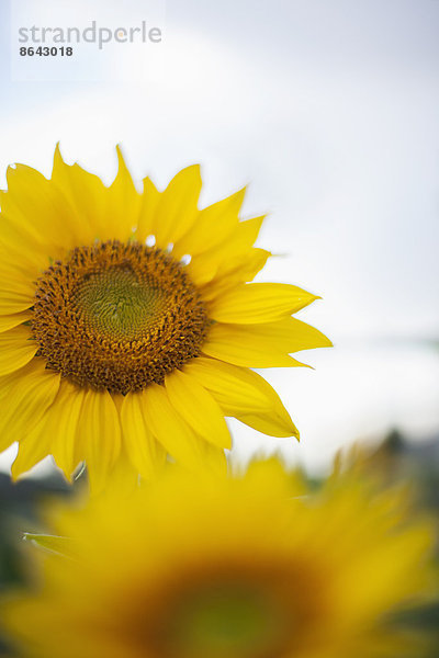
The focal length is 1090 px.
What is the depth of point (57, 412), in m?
0.618
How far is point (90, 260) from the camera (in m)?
0.670
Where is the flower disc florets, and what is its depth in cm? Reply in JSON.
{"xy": [117, 317], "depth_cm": 66.9}
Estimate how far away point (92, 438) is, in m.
0.598
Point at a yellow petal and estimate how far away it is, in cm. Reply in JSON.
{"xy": [259, 303], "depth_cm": 64.1}
